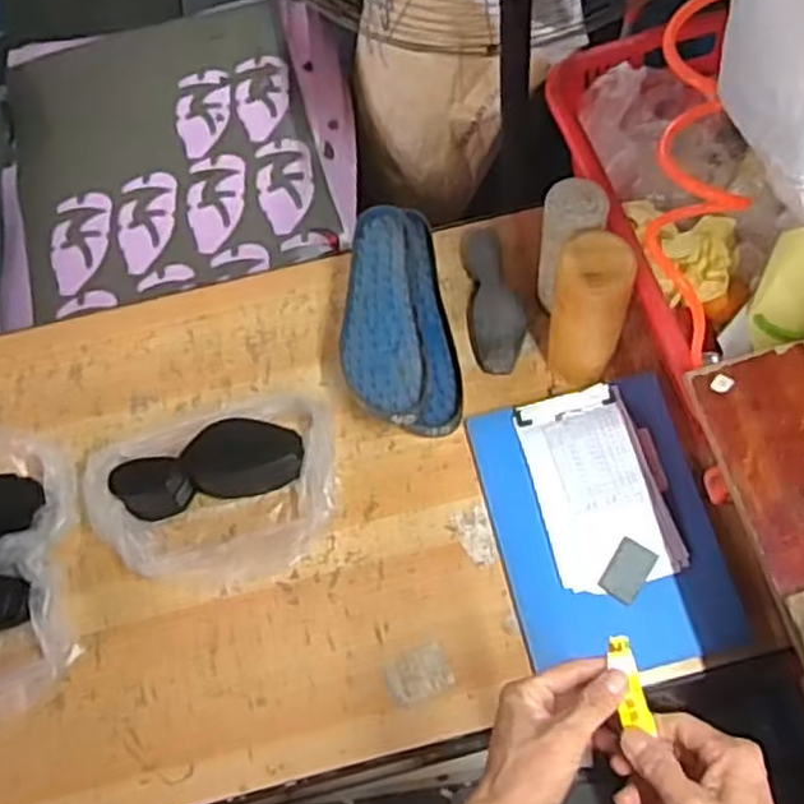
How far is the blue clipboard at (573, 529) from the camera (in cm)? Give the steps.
Opposite edges: (567, 395), (649, 681)
Real size ≈ 32.4 cm
Size in pixels = √((649 - 567)² + (681 - 395)²) = 298 px
Focal length ≈ 850 px
Distance from the camera = focal length × real size / size in pixels = 850 × 32.4 / 298 = 92.4 cm
